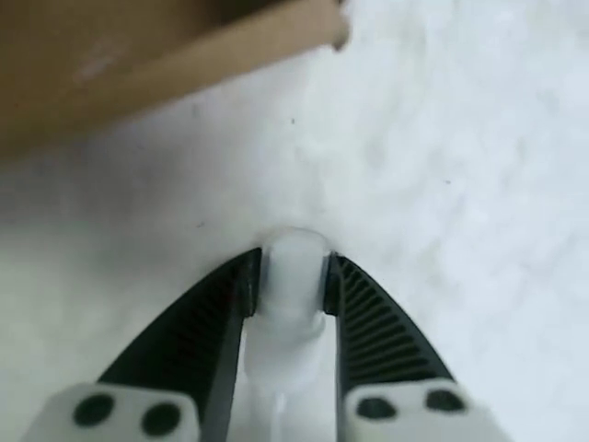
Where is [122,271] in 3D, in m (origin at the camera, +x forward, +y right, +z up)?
(0.125, -0.054, -0.015)

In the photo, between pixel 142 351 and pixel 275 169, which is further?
pixel 275 169

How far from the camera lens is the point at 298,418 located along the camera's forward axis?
0.486ft

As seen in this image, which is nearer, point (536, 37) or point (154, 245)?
point (536, 37)

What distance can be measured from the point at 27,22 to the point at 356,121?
0.268ft

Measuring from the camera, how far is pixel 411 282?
0.120 m

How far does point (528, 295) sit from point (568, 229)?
22mm

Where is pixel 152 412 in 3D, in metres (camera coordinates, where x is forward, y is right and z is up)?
(0.071, -0.026, -0.033)

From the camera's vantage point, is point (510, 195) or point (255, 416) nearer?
point (510, 195)

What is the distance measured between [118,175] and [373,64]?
0.236 feet

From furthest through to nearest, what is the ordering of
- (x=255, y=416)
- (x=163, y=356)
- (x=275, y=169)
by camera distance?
1. (x=255, y=416)
2. (x=275, y=169)
3. (x=163, y=356)

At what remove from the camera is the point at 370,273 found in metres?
0.119

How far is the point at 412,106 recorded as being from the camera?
0.324ft

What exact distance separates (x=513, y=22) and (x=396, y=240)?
0.189ft

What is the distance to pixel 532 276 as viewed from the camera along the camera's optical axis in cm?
11.6

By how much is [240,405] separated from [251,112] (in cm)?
10.3

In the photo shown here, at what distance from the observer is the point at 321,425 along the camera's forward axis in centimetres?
14.9

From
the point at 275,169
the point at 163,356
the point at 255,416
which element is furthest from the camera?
the point at 255,416

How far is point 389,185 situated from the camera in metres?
0.108

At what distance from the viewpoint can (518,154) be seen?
0.334 ft

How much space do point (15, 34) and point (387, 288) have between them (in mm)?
116

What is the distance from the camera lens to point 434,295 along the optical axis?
121 mm

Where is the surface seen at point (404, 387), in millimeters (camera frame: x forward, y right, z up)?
(79, 19, -31)
